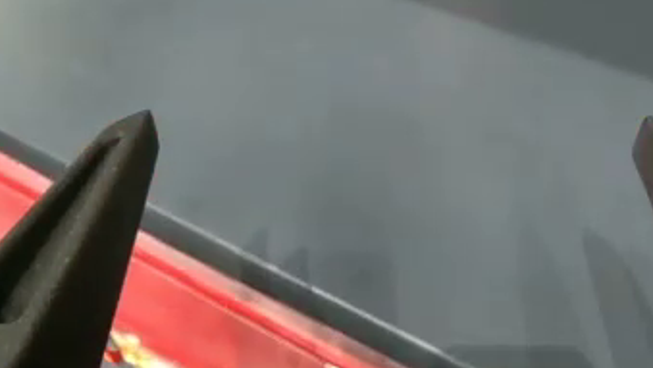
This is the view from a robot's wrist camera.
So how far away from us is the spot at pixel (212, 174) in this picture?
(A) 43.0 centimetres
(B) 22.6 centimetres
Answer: (B) 22.6 centimetres
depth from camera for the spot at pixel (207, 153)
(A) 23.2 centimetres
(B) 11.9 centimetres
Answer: (A) 23.2 centimetres
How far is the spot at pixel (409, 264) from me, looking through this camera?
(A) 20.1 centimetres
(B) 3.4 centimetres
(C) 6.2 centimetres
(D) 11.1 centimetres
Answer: (A) 20.1 centimetres
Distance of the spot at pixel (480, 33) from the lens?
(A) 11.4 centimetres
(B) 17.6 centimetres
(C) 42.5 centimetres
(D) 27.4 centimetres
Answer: (D) 27.4 centimetres
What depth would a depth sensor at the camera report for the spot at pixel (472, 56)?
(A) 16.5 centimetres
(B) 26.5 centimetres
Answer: (B) 26.5 centimetres
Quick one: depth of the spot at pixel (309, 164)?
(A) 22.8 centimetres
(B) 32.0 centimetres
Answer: (A) 22.8 centimetres
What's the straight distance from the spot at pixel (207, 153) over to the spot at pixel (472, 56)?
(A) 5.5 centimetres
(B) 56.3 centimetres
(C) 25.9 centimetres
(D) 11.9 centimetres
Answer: (D) 11.9 centimetres
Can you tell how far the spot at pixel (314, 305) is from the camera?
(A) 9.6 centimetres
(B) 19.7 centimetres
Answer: (B) 19.7 centimetres
